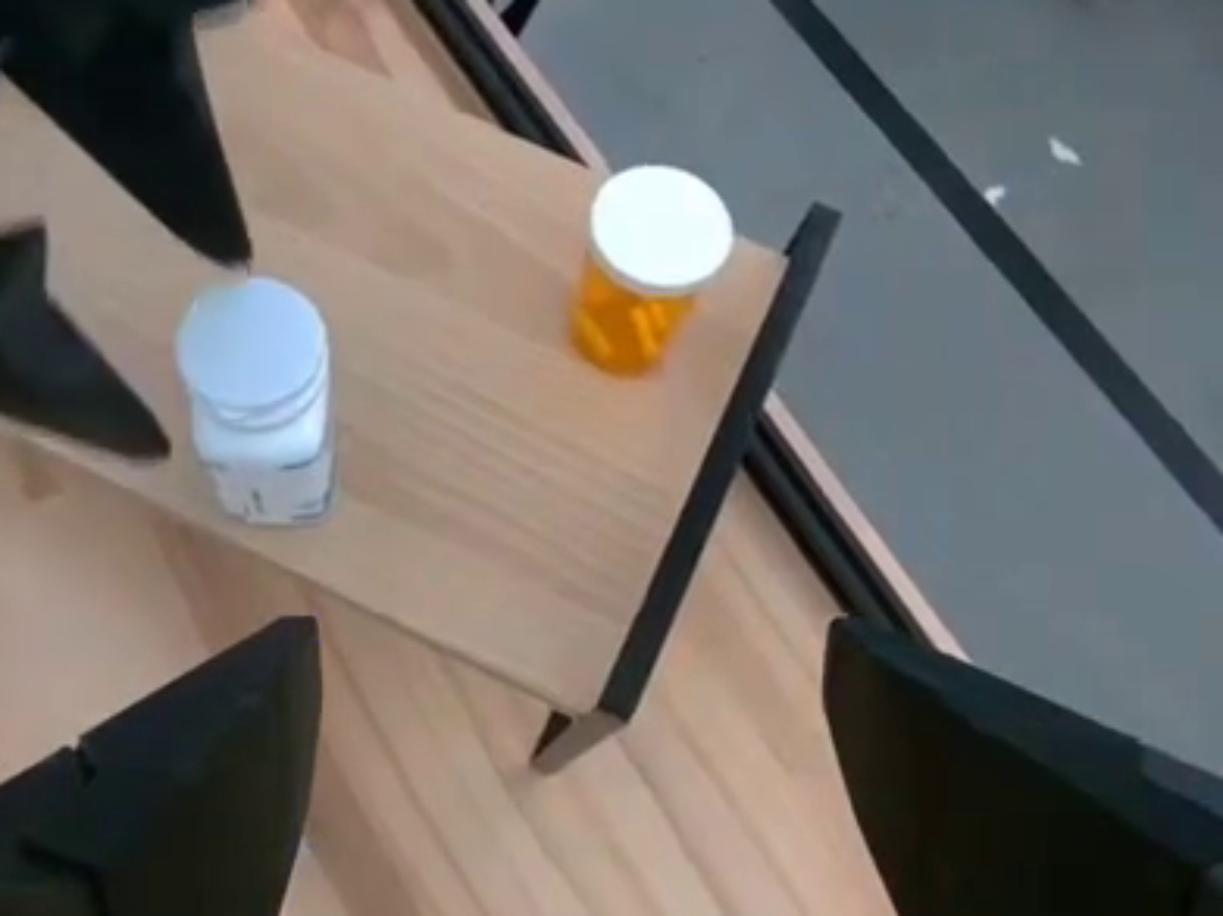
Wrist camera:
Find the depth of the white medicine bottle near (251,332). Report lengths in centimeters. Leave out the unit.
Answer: 27.0
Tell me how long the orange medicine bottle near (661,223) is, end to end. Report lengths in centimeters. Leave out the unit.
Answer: 7.3
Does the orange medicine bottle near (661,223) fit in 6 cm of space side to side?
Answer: yes
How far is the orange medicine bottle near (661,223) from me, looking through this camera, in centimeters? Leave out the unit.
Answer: 31.5
